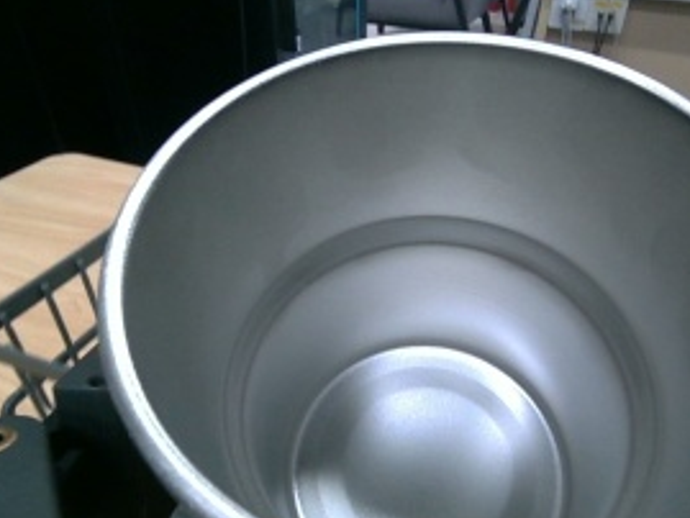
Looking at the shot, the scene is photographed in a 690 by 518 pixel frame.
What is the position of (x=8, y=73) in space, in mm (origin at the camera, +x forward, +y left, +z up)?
(1204, 691, 384)

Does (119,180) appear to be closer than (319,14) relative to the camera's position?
Yes

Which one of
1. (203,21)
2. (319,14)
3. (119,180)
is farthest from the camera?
(319,14)

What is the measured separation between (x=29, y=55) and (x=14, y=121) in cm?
14.5

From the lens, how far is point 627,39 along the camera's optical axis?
1.30 m

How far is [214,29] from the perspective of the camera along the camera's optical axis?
4.296 feet

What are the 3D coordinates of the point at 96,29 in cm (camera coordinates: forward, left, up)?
(129.0, 55.1, 51.1)

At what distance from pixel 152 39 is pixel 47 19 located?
0.730 ft

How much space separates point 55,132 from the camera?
132.6 centimetres

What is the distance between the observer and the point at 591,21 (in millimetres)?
1293

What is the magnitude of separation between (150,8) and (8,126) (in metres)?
0.41

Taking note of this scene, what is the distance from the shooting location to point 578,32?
51.80 inches

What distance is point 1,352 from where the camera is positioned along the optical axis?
0.20 meters

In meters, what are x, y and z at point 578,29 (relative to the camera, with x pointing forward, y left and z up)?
(1.313, -0.562, 0.552)

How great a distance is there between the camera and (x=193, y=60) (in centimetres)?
136.3

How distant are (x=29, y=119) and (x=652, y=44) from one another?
1.44 meters

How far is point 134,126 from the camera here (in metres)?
1.46

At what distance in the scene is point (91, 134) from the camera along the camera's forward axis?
1.40 meters

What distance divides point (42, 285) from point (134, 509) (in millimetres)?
185

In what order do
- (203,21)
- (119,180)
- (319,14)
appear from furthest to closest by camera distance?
(319,14) > (203,21) > (119,180)

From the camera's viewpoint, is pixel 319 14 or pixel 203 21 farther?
pixel 319 14

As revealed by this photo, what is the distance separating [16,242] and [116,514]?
442 mm
